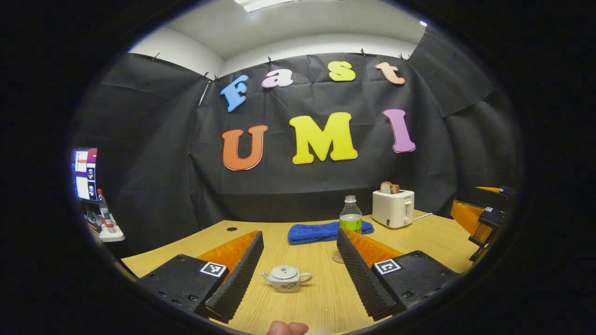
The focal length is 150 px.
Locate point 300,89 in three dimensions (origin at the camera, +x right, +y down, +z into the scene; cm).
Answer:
(1.1, -56.5, 77.9)

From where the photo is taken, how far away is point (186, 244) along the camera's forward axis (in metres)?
0.369

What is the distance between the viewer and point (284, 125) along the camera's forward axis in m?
0.774

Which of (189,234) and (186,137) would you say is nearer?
(189,234)

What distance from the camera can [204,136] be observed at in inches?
31.38

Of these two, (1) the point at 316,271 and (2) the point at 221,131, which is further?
(2) the point at 221,131

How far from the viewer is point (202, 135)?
796 millimetres

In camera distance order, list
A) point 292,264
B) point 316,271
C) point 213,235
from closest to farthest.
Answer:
point 316,271
point 292,264
point 213,235

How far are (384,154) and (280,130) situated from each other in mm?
566

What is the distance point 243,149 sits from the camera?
2.594ft

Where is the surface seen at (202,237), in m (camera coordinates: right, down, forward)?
(-0.401, 0.314, 0.465)

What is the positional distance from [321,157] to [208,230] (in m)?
0.683

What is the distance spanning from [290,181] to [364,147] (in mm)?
417

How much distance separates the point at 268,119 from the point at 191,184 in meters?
0.664

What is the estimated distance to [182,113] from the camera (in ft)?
2.260

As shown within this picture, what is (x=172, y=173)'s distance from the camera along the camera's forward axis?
24.90 inches

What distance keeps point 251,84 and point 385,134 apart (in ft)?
3.053

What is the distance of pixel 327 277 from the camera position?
0.255m

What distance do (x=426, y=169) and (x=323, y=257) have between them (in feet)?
2.497

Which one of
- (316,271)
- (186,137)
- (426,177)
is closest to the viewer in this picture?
(316,271)

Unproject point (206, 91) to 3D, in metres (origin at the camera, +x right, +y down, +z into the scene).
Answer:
(-0.732, -0.726, 0.854)

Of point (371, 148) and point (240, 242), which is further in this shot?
point (371, 148)

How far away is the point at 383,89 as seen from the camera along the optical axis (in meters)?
0.679
